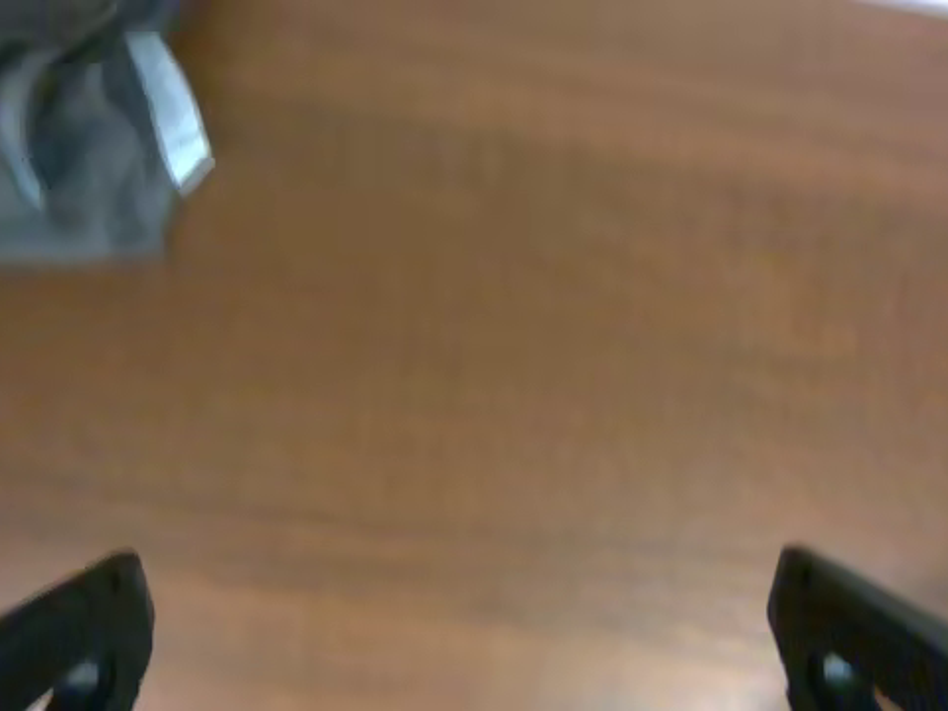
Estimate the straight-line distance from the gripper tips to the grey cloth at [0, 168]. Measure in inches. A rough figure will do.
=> 13 in
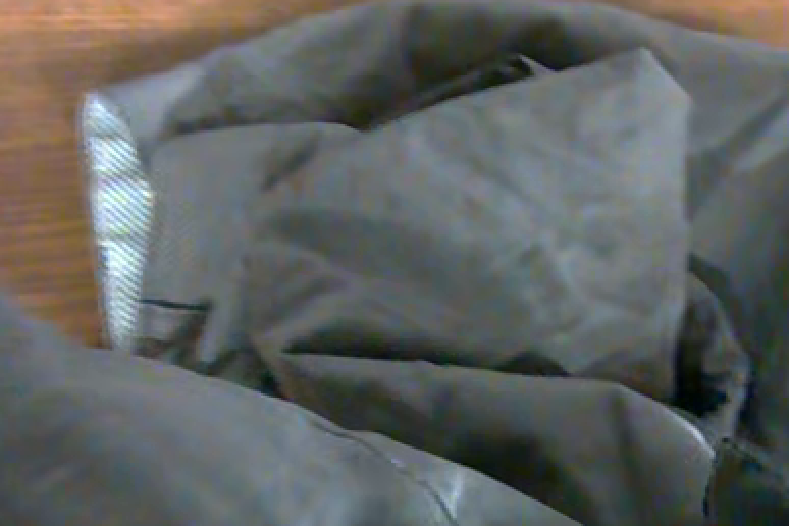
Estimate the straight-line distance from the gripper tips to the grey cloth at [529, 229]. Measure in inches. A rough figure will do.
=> 5 in
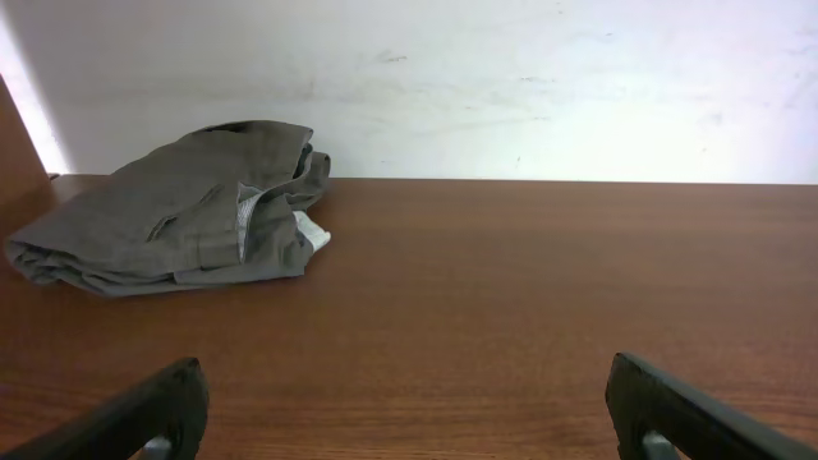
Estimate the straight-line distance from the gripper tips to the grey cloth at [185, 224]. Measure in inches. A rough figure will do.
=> 15 in
